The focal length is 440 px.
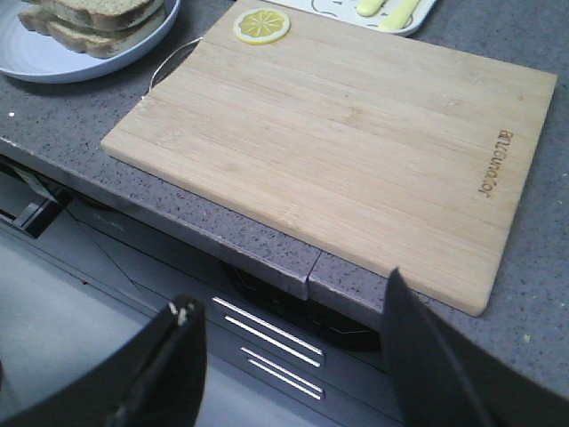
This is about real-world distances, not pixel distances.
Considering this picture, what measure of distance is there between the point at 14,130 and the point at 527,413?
0.47 meters

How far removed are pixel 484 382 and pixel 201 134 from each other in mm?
335

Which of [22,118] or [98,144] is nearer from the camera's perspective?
[98,144]

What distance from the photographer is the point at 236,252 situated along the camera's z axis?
1.113 ft

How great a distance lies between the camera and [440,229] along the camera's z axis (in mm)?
312

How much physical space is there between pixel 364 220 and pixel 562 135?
0.19 m

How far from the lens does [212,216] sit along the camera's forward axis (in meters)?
0.35

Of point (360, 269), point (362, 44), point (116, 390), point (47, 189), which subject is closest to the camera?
point (116, 390)

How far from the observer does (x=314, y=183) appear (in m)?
0.34

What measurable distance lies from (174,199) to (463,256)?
0.736 ft

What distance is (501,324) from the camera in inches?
11.35

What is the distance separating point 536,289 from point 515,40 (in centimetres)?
26.6

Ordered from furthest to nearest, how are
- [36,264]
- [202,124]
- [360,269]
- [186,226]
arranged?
1. [36,264]
2. [202,124]
3. [186,226]
4. [360,269]

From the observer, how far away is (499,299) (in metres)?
0.30

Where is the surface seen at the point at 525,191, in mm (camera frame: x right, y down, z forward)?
(189, -9, 342)

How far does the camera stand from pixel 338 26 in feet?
1.46

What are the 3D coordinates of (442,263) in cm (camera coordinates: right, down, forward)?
(10.9, 4.1, 29.9)

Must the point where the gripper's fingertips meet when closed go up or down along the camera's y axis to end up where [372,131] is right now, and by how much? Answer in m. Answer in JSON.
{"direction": "up", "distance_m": 0.092}

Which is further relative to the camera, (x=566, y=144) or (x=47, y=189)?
(x=47, y=189)

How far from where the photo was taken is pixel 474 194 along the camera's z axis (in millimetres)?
325

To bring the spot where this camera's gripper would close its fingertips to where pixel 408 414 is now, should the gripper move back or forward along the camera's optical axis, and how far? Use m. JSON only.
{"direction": "back", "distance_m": 0.021}

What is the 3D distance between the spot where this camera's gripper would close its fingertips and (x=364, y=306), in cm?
20.0

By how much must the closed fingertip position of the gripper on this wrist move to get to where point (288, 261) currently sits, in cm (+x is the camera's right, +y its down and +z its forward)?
(0.2, 1.2, 20.9)

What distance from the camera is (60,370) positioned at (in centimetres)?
112.7

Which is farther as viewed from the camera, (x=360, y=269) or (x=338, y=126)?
(x=338, y=126)

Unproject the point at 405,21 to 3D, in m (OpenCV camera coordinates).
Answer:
(0.127, -0.186, 0.452)

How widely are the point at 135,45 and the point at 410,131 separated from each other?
27.5 cm
